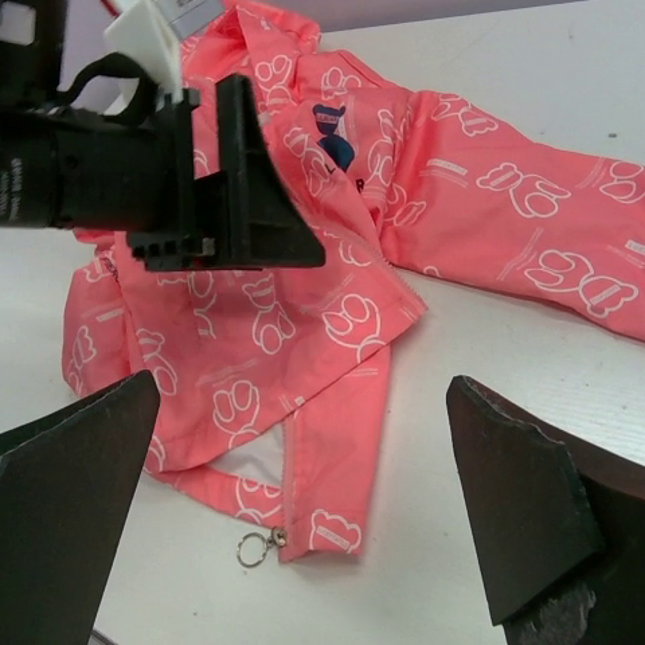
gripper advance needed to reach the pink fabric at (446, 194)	25.8 centimetres.
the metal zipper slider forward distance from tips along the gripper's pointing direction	2.4 centimetres.
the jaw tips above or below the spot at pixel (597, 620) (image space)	Above.
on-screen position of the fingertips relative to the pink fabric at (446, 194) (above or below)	Below.
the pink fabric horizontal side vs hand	Right.
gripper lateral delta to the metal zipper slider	2.3 centimetres to the left.
